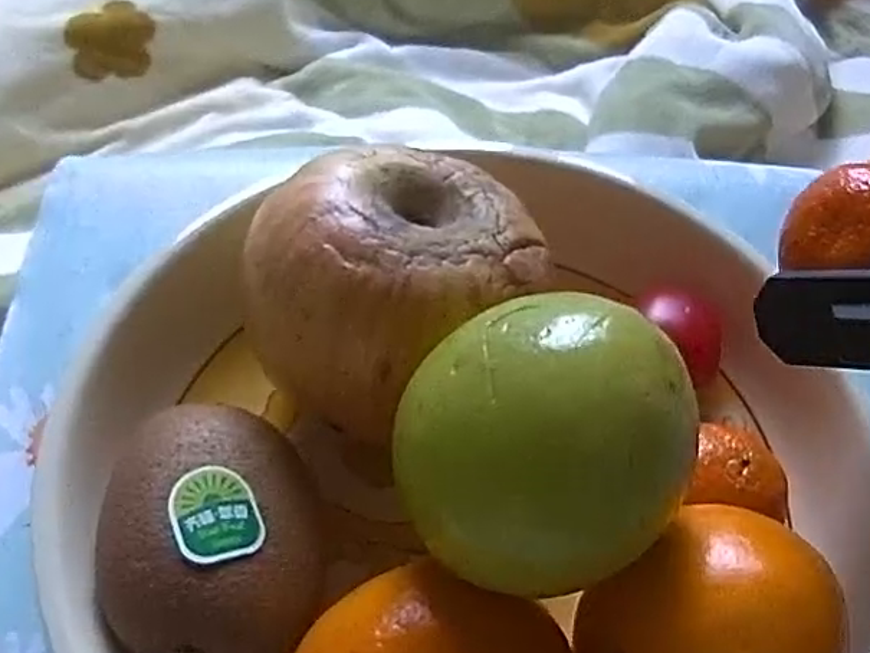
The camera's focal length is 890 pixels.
| the large green fruit depth | 14 centimeters |
| breadth of the large green fruit | 5 centimeters |
| lens-to-kiwi distance | 17 centimeters |
